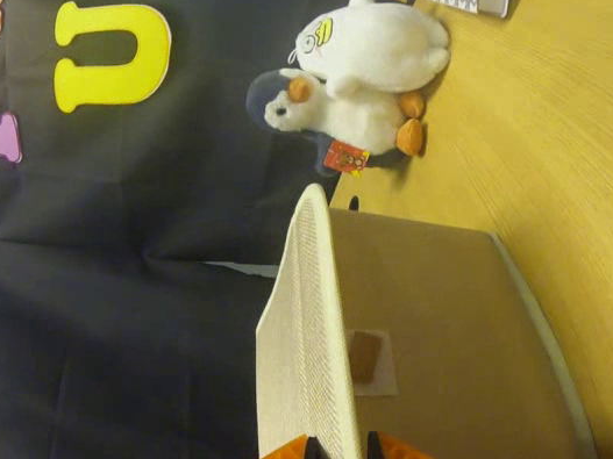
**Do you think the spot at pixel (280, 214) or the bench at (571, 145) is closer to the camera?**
The bench at (571, 145)

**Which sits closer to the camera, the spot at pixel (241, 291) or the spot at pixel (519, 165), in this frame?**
The spot at pixel (519, 165)

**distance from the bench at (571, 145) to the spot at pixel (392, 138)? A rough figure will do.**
~25 cm

